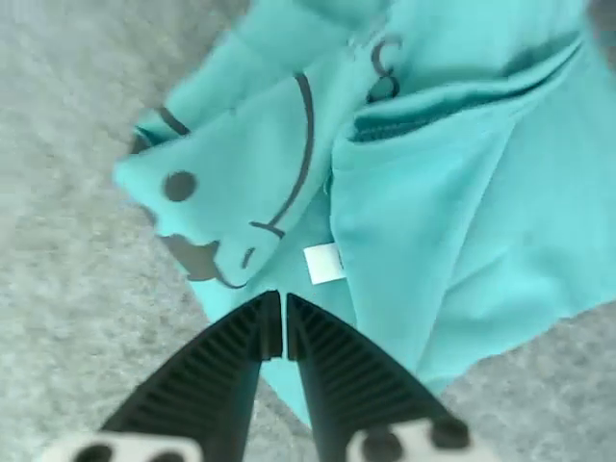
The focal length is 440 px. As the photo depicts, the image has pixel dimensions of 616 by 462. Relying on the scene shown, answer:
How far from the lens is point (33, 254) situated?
0.183m

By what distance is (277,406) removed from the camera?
186 millimetres

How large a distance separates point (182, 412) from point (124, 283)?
110 millimetres

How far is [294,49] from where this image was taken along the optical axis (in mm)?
144

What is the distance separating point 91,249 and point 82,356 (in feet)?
0.169

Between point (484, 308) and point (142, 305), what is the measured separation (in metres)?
0.137

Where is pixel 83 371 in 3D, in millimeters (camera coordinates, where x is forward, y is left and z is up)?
(197, 96, -64)

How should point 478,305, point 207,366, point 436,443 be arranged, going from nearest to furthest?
point 436,443 → point 207,366 → point 478,305

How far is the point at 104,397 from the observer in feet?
0.657

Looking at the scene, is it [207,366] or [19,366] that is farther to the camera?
[19,366]

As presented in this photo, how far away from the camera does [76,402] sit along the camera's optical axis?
0.201 meters

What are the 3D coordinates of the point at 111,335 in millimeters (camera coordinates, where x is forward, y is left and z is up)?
(192, 82, -47)

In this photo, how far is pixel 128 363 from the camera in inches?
7.65

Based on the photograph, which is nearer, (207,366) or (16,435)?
(207,366)

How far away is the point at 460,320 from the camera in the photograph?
0.539 ft

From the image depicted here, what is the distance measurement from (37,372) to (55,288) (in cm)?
4.5

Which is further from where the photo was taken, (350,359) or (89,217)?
(89,217)

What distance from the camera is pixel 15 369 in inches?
7.80

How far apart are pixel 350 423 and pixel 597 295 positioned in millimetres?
130

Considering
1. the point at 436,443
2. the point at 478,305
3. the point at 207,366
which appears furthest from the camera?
the point at 478,305

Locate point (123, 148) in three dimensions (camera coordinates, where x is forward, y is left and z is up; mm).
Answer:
(169, 67, 30)

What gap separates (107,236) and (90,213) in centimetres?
1.1

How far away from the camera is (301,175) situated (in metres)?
0.153
